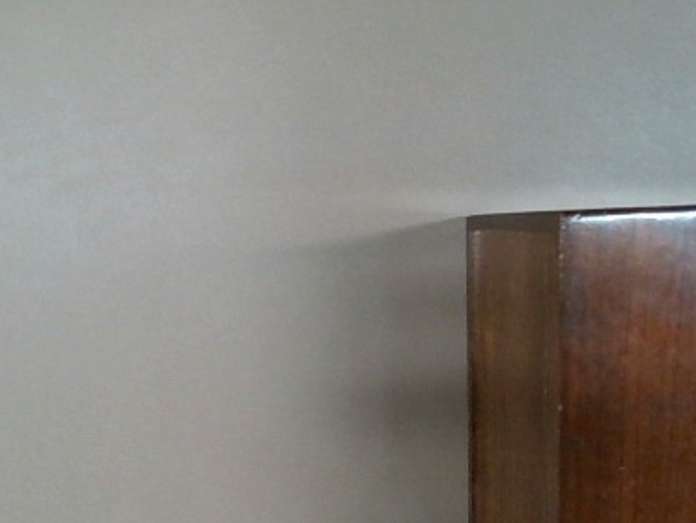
distance from the point at column 465, row 436 to the box at column 683, row 460? approximately 23.3 cm
Estimate how far from the lens the box at column 683, row 460 is. approximately 43.8 cm
How far off is the point at column 493, row 150 from whoever took this picture? approximately 64.0 cm
Tell me the distance between the camera and the point at column 631, row 350. approximately 43.3 cm
At what distance from the camera does the point at column 325, row 413 appear? approximately 63.7 cm
Looking at this photo, what's the depth of the point at column 243, row 169? approximately 62.2 cm
